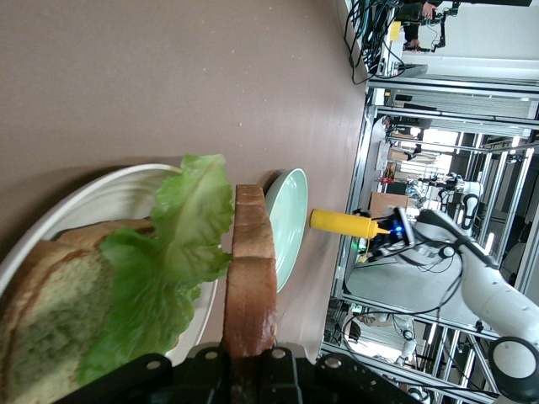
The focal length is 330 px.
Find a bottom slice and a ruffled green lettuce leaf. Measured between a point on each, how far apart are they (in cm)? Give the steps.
Bottom slice: pixel (50, 320), depth: about 15.3 cm
Ruffled green lettuce leaf: pixel (164, 279), depth: about 21.8 cm
Gap in the image plane: about 3.3 cm
Depth gap = 21.8 - 15.3 = 6.5 cm
Total distance = sqrt(gap in the image plane^2 + depth gap^2) = sqrt(3.3^2 + 6.5^2) = 7.3 cm
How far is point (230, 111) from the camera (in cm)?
33.3
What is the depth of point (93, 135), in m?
0.19
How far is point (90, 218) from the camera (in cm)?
19.1
